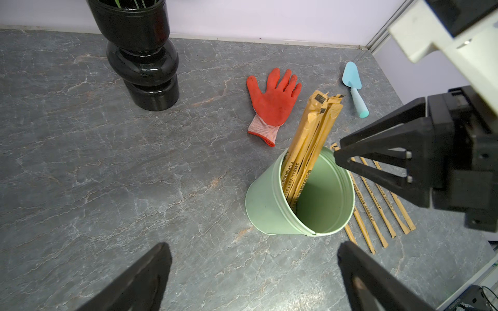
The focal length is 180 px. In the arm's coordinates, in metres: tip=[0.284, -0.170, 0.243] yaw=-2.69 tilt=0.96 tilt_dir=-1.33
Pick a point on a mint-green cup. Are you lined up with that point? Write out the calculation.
Mint-green cup: pixel (334, 204)
Going straight down, the gripper lands at: (212, 247)
Error right in the picture ≈ 0.145 m
Error up in the picture ≈ 0.050 m
Picture right, in the arm's axes = (cos(yaw), sin(yaw)) = (cos(-2.69), sin(-2.69)) = (-0.900, -0.436)
Picture up, in the arm's axes = (-sin(yaw), cos(yaw)) = (0.436, -0.900)
Move = error right × picture right + error up × picture up = 0.145 × (-0.900, -0.436) + 0.050 × (0.436, -0.900) = (-0.109, -0.108) m
Goal = tip + move = (0.284, -0.170) + (-0.109, -0.108) = (0.175, -0.278) m
Length of the move = √((-0.109)² + (-0.108)²) = 0.153 m
Lined up (within 0.02 m)? 0.153 ≥ 0.02, so no
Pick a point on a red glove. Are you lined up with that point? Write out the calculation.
Red glove: pixel (272, 104)
Going straight down, the gripper lands at: (212, 247)
Error right in the picture ≈ 0.115 m
Error up in the picture ≈ 0.293 m
Picture right, in the arm's axes = (cos(yaw), sin(yaw)) = (cos(-2.69), sin(-2.69)) = (-0.900, -0.436)
Picture up, in the arm's axes = (-sin(yaw), cos(yaw)) = (0.436, -0.900)
Move = error right × picture right + error up × picture up = 0.115 × (-0.900, -0.436) + 0.293 × (0.436, -0.900) = (0.024, -0.314) m
Goal = tip + move = (0.284, -0.170) + (0.024, -0.314) = (0.308, -0.484) m
Length of the move = √(0.024² + (-0.314)²) = 0.315 m
Lined up (within 0.02 m)? 0.315 ≥ 0.02, so no
